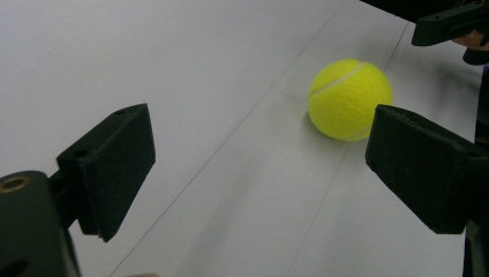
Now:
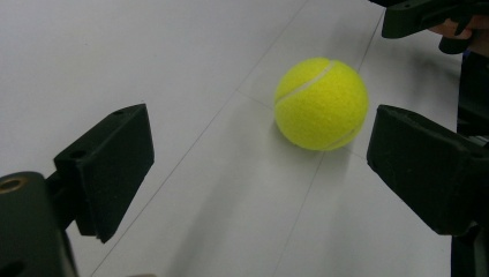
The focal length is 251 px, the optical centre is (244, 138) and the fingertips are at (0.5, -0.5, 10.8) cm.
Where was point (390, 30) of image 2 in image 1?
[420, 38]
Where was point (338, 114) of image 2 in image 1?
[366, 106]
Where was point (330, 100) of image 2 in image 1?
[359, 94]
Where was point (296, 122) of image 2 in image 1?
[329, 112]
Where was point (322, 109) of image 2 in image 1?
[352, 100]
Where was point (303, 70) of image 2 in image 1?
[337, 68]
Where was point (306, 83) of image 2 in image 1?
[339, 79]
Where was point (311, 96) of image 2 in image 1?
[343, 89]
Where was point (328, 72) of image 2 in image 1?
[358, 70]
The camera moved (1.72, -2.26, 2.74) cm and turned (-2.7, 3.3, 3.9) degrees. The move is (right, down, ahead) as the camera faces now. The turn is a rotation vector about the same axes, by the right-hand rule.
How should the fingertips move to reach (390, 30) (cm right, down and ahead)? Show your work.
Match in image 1: (420, 38)
Lens distortion: small
Without the rotation = (420, 38) rotated by (2.7, -3.3, -3.9) degrees = (395, 17)
Shift in y = 17 - 30 = -13 px
Pixels from centre = 17 - 138 = -121 px
Depth = (focal length * move down - pixels from centre * move ahead) / shift = (251 * (-2.26) - (-121) * 2.74) / (-13) = (-567.26 - (-331.54)) / (-13) = -235.72 / (-13) = 18.1 cm
Right of the camera = (x - centre x) * depth / focal length = (390 - 244) * 18.1 / 251 = 10.5 cm
Down from the camera = (y - centre y) * depth / focal length = (30 - 138) * 18.1 / 251 = -7.8 cm
Offset = (right, down, depth) - fingertips = (10.5, -7.8, 18.1) - (0.5, -0.5, 10.8) = (10.0, -7.3, 7.3) cm
If I closed now, would that point be between the fingertips? no
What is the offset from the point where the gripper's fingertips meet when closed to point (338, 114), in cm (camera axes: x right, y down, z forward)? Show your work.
Match in image 1: (366, 106)
Lens distortion: small
Without the rotation = (366, 106) rotated by (2.7, -3.3, -3.9) degrees = (347, 87)
Shift in y = 87 - 114 = -27 px
Pixels from centre = 87 - 138 = -51 px
Depth = (focal length * move down - pixels from centre * move ahead) / shift = (251 * (-2.26) - (-51) * 2.74) / (-27) = (-567.26 - (-139.74)) / (-27) = -427.52 / (-27) = 15.8 cm
Right of the camera = (x - centre x) * depth / focal length = (338 - 244) * 15.8 / 251 = 5.9 cm
Down from the camera = (y - centre y) * depth / focal length = (114 - 138) * 15.8 / 251 = -1.5 cm
Offset = (right, down, depth) - fingertips = (5.9, -1.5, 15.8) - (0.5, -0.5, 10.8) = (5.4, -1.0, 5.0) cm
If I closed now, would that point be between the fingertips? no
